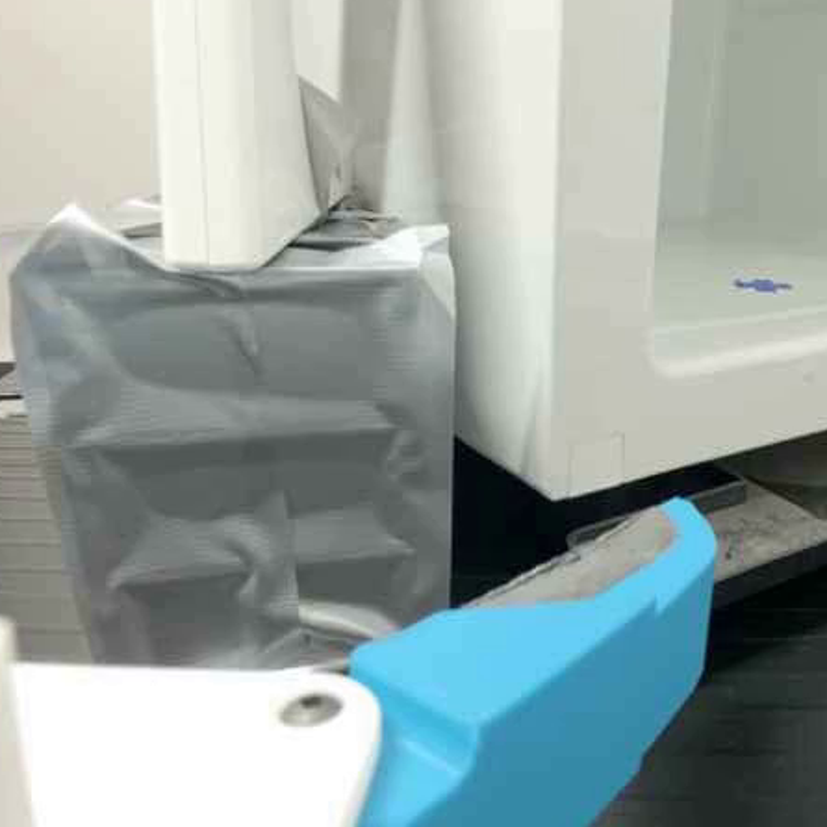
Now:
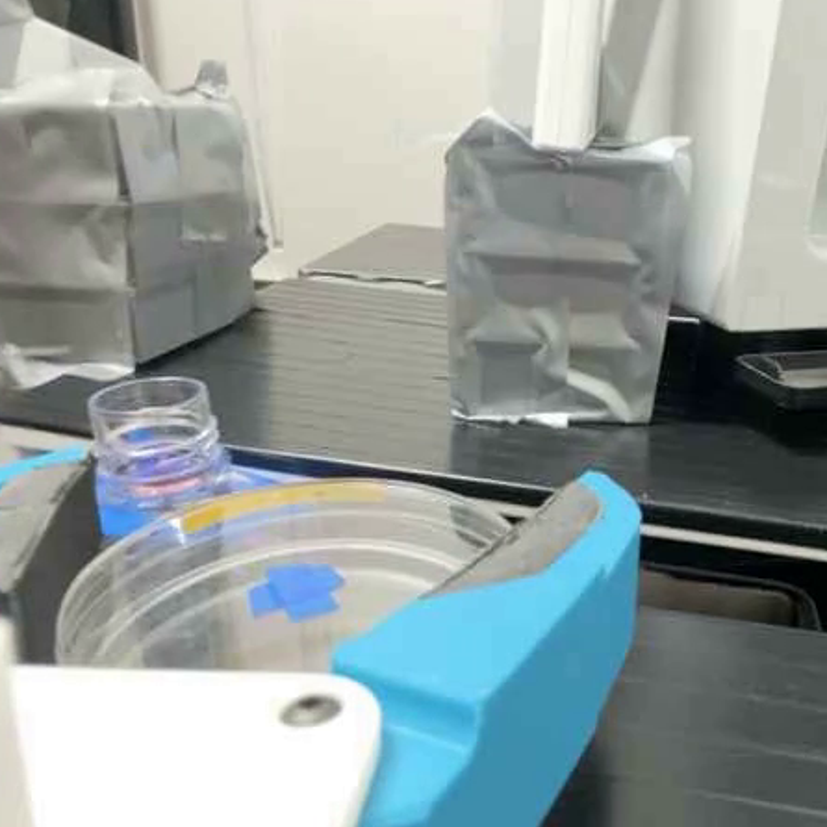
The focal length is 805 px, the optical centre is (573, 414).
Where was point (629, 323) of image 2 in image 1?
[391, 518]
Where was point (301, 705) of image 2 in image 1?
on the gripper
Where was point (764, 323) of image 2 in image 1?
[602, 479]
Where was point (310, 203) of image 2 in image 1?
hidden
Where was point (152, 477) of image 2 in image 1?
out of view
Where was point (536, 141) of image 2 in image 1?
[170, 259]
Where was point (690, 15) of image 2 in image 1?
[439, 29]
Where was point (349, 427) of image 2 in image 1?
out of view
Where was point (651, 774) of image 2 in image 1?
out of view
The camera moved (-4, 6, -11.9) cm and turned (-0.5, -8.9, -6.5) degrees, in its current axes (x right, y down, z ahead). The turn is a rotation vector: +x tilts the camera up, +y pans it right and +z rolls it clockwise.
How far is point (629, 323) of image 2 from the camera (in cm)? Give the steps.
Match in image 1: (391, 518)
Lens distortion: small
Corrected for the turn = (391, 518) rotated by (0.5, 8.9, 6.5) degrees = (509, 495)
Parallax in y = 495 - 323 = 172 px
Pixels from centre = 495 - 414 = 81 px
Depth = (focal length · move down - pixels from centre · move ahead) / parallax = (805 · 6 - 81 · (-11.9)) / 172 = (4830 - (-963.9)) / 172 = 5793.9 / 172 = 33.7 cm
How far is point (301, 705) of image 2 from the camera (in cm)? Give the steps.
Match in image 1: it moves with the camera, so can't triangulate
Depth by eye ≈ 6.9 cm
